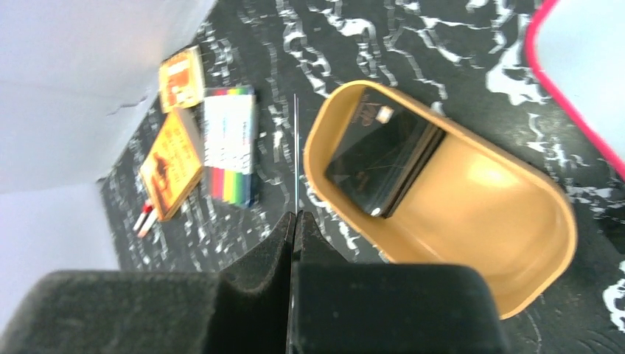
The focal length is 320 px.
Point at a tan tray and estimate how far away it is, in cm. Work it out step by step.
Position in the image: (483, 217)
Opposite edges: (312, 128), (563, 272)
Size in pixels = sqrt((563 - 312)^2 + (272 - 128)^2) = 289 px
Physical size: about 19.0 cm
Distance from the camera = focal length * physical size / size in pixels = 320 * 19.0 / 289 = 21.0 cm
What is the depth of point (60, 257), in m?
0.738
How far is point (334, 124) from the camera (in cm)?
27.2
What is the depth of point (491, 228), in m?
0.220
